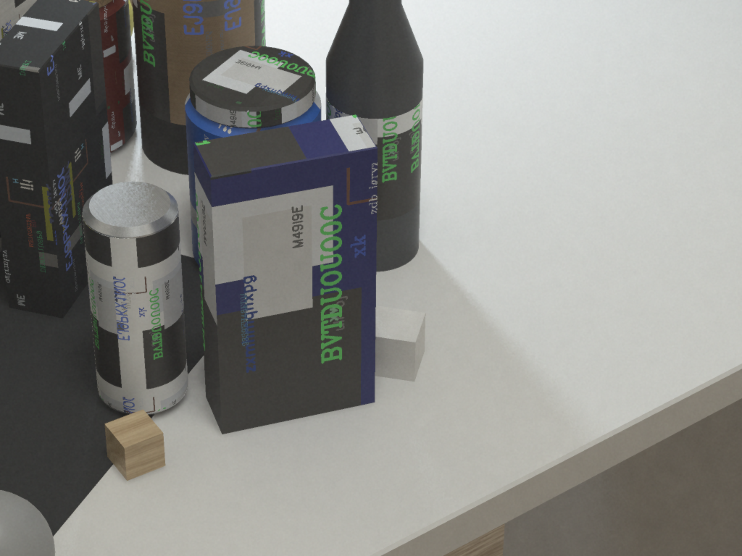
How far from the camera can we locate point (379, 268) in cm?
134.7

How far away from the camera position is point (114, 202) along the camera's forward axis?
117.0 centimetres

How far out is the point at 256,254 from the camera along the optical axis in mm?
1151

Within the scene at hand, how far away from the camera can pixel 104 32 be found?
54.97 inches

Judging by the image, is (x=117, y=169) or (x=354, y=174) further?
(x=117, y=169)

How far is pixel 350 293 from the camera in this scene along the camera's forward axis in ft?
3.898

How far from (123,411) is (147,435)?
0.051m

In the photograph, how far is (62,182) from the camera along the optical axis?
1.263m

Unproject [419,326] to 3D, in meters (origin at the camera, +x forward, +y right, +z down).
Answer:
(1.254, 0.029, 0.029)

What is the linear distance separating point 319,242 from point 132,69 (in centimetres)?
34.0

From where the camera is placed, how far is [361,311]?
1198 mm

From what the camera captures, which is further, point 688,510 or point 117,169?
point 688,510

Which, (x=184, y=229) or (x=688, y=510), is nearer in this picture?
(x=184, y=229)

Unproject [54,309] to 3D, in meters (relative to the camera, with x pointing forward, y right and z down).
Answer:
(1.301, -0.195, 0.019)

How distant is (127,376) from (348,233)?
157mm

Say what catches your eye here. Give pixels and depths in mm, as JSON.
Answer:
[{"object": "box", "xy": [51, 150], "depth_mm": 1237}, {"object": "can", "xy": [136, 297], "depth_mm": 1174}]

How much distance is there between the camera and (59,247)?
1276 millimetres

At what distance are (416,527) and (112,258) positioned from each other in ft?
0.730
